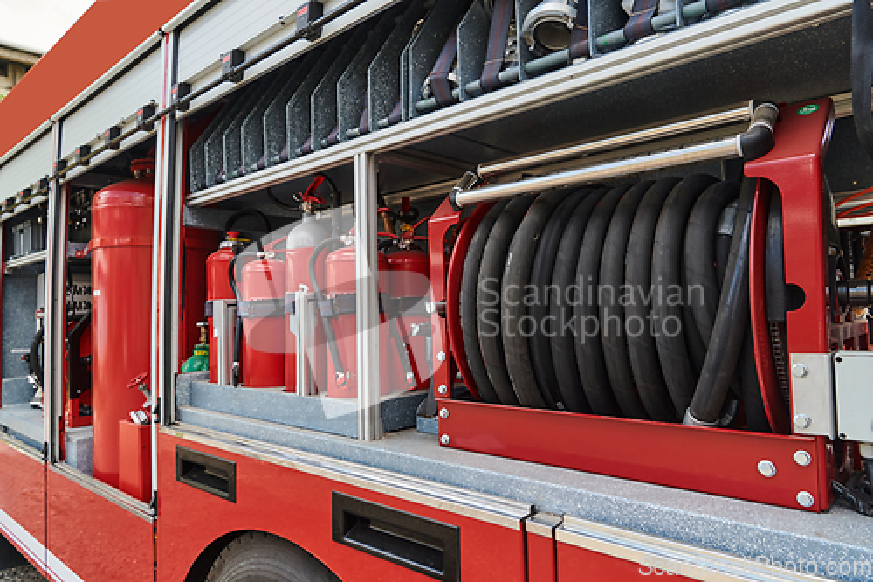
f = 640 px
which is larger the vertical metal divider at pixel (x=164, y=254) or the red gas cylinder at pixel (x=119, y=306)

The vertical metal divider.

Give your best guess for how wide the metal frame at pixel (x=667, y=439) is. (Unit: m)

Around 0.70 metres.

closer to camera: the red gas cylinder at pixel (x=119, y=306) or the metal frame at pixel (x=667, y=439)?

The metal frame.

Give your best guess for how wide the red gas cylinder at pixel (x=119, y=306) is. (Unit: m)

Around 0.24 metres.

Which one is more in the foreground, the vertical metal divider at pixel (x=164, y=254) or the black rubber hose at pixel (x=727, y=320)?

The black rubber hose.

